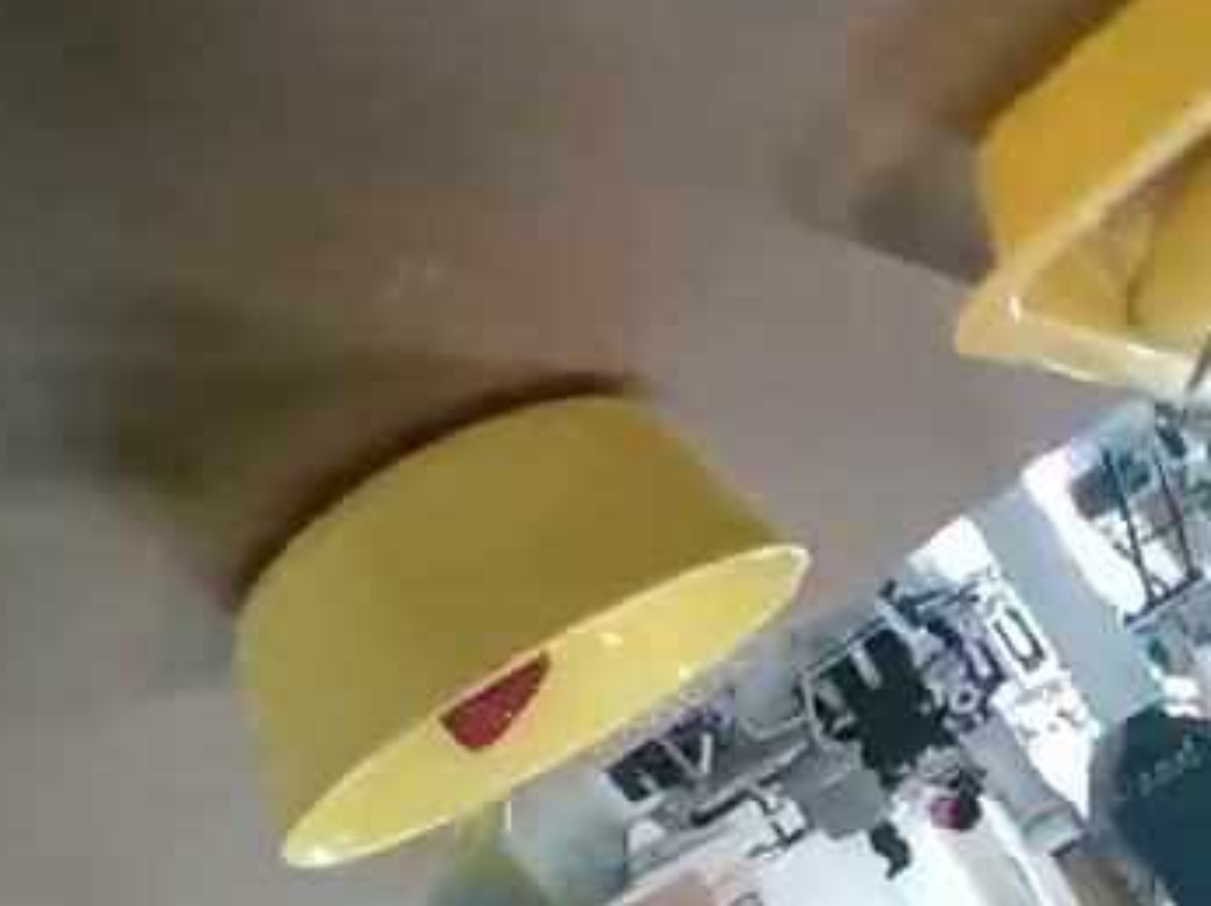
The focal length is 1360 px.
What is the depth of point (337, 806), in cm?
27.9
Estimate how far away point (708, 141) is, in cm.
20.6
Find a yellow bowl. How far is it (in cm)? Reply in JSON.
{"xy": [561, 543], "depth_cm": 22.7}
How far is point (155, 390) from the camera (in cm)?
18.3
